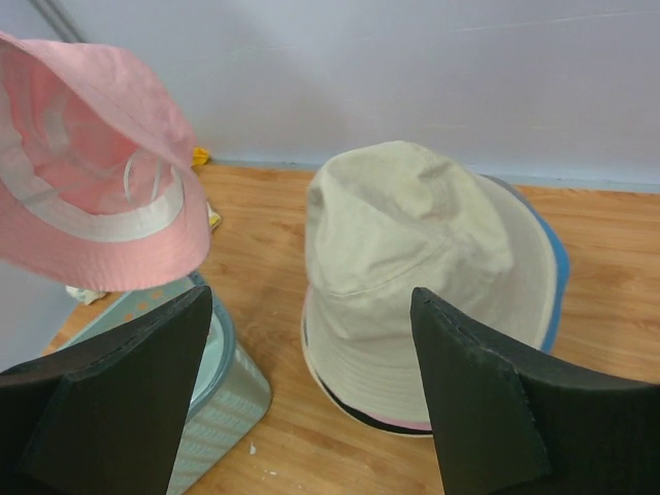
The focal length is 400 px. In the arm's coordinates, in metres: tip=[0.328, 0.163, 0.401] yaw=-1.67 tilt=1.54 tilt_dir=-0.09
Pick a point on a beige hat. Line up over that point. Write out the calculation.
Beige hat: pixel (402, 221)
Spot straight below the gripper: (425, 472)
Gap right in the image: about 0.034 m (measured parallel to the ground, though from here the point appears left of the landing spot)
Gap up in the image: about 0.105 m
Image right, in the arm's axes = (cos(yaw), sin(yaw)) = (cos(-1.67), sin(-1.67)) = (-0.099, -0.995)
Image up, in the arm's axes = (-sin(yaw), cos(yaw)) = (0.995, -0.099)
Move = gap right * image right + gap up * image up = 0.034 * (-0.099, -0.995) + 0.105 * (0.995, -0.099) = (0.101, -0.044) m
New position = tip + move = (0.328, 0.163) + (0.101, -0.044) = (0.429, 0.119) m
Length of the move = sqrt(0.101^2 + (-0.044)^2) = 0.110 m
Lined up before the move (within 0.02 m)? 0.110 >= 0.02, so no
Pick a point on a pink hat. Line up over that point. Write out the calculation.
Pink hat: pixel (104, 200)
Spot straight below the gripper: (425, 472)
Gap right in the image: about -0.214 m
Gap up in the image: about 0.170 m
Image right, in the arm's axes = (cos(yaw), sin(yaw)) = (cos(-1.67), sin(-1.67)) = (-0.099, -0.995)
Image up, in the arm's axes = (-sin(yaw), cos(yaw)) = (0.995, -0.099)
Move = gap right * image right + gap up * image up = -0.214 * (-0.099, -0.995) + 0.170 * (0.995, -0.099) = (0.190, 0.196) m
New position = tip + move = (0.328, 0.163) + (0.190, 0.196) = (0.518, 0.359) m
Length of the move = sqrt(0.190^2 + 0.196^2) = 0.273 m
Lined up before the move (within 0.02 m)? 0.273 >= 0.02, so no
